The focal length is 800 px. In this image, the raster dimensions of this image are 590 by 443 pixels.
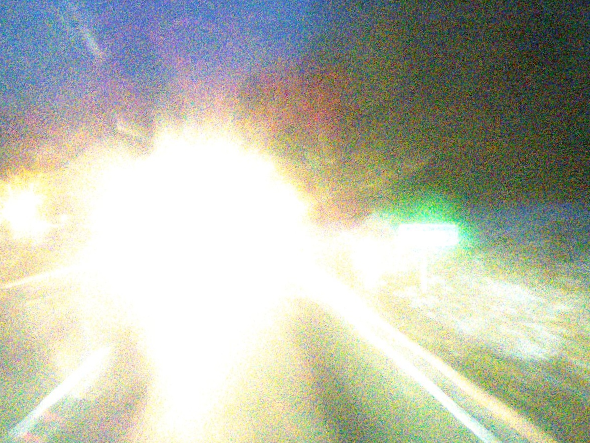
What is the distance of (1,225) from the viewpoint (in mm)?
67605

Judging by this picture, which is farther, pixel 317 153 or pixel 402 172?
pixel 317 153

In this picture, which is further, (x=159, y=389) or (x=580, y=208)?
(x=580, y=208)

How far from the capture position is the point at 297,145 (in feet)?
218

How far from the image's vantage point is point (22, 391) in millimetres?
7082

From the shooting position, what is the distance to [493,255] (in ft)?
50.6

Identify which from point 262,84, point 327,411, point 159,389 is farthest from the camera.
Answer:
point 262,84

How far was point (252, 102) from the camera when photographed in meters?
65.7

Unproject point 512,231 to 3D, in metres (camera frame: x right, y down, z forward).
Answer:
(4.08, 0.18, 15.31)

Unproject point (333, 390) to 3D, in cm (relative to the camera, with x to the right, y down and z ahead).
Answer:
(35, 146, 732)

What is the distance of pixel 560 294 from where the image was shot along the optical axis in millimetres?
10450

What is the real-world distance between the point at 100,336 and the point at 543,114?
12.1 m

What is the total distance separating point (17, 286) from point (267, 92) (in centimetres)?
4909

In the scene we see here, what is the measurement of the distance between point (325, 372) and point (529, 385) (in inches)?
79.5

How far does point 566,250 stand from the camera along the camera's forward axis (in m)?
11.8

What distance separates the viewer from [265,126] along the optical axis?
217 feet

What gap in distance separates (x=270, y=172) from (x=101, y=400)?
196ft

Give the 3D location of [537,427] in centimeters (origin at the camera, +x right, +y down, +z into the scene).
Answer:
(178, 144, 597)

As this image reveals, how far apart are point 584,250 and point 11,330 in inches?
315

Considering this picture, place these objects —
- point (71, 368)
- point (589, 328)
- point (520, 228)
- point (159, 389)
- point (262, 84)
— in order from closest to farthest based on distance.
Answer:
point (159, 389)
point (71, 368)
point (589, 328)
point (520, 228)
point (262, 84)

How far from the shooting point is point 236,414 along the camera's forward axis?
6445 mm

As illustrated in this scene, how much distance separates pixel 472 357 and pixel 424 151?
286 inches

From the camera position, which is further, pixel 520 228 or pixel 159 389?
pixel 520 228
